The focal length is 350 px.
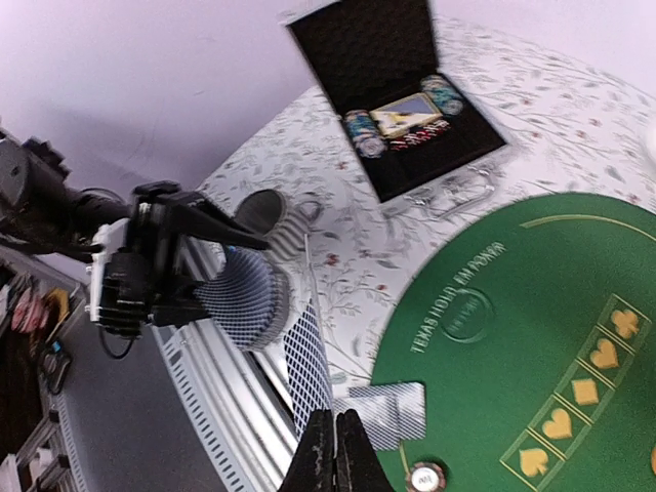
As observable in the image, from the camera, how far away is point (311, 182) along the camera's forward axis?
21.68 inches

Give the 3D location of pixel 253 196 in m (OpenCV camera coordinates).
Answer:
(-0.106, -0.066, 0.476)

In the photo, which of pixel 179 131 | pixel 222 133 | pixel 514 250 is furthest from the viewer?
pixel 222 133

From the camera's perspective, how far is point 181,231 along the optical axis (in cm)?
21.9

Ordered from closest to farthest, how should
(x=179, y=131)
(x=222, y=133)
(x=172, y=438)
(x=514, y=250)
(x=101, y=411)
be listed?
(x=514, y=250) → (x=172, y=438) → (x=101, y=411) → (x=179, y=131) → (x=222, y=133)

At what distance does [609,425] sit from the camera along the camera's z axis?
0.802ft

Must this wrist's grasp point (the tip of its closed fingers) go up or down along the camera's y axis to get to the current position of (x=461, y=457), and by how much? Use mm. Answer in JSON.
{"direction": "down", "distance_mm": 167}

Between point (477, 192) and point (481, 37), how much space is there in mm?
392

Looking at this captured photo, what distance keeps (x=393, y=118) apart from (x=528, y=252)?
28.3 centimetres

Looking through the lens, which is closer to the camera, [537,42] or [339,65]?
[339,65]

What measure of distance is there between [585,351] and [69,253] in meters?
0.490

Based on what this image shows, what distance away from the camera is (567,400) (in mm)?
278

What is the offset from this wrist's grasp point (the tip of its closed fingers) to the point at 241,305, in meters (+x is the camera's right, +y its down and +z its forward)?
(-0.058, -0.012, 0.126)

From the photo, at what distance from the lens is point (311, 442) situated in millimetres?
73

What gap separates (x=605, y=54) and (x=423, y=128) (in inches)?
14.67

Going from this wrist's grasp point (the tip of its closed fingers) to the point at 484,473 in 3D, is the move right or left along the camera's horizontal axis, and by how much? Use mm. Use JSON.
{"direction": "right", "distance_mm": 156}

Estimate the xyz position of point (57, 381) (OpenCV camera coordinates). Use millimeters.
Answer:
(-595, 302, 563)

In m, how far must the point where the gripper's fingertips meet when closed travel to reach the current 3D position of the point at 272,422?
0.352

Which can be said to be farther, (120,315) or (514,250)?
(514,250)

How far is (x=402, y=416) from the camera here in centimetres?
33.9

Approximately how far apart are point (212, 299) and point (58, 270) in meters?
0.636

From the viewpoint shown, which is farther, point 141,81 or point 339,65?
point 141,81

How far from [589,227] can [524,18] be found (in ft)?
1.419

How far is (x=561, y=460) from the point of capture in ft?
0.825

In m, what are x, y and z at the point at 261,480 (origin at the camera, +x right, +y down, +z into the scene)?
(-0.084, 0.291, 0.358)

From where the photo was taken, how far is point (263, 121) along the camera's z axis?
2.435 feet

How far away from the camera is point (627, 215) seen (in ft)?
1.076
